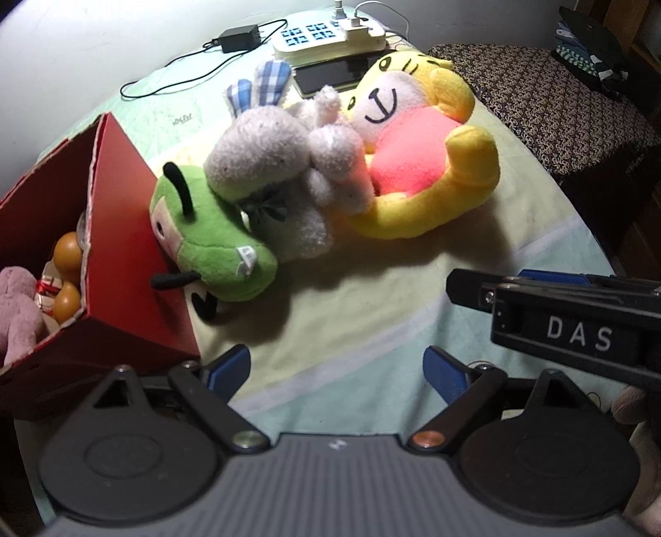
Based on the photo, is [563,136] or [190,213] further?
[563,136]

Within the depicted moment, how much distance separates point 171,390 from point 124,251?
13.0cm

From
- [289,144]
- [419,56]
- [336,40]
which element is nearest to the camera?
[289,144]

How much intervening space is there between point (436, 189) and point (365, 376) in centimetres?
14.5

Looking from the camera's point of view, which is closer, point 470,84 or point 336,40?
point 336,40

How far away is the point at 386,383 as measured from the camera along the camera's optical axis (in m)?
0.214

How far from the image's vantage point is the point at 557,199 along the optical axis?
0.266 metres

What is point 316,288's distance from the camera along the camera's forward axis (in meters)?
0.244

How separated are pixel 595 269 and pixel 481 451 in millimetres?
299

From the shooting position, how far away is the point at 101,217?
144mm

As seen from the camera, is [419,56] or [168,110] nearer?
[419,56]

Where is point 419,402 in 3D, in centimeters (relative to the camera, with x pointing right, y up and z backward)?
(5.8, -9.4, -20.7)

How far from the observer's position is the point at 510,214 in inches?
10.28

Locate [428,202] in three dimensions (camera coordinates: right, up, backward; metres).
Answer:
(0.064, 0.053, -0.214)

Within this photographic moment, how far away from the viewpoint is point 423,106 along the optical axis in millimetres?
212

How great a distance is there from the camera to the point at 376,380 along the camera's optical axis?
0.706 ft

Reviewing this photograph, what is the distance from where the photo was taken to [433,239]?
0.254m

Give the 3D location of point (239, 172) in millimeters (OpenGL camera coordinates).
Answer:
(-63, 64, -179)

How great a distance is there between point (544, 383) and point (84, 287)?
7.76 inches

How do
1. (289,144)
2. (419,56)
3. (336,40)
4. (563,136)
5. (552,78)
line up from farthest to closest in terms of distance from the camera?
(552,78), (563,136), (336,40), (419,56), (289,144)

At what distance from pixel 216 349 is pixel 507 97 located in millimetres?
700

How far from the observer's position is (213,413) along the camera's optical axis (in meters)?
0.069

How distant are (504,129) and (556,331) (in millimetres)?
337
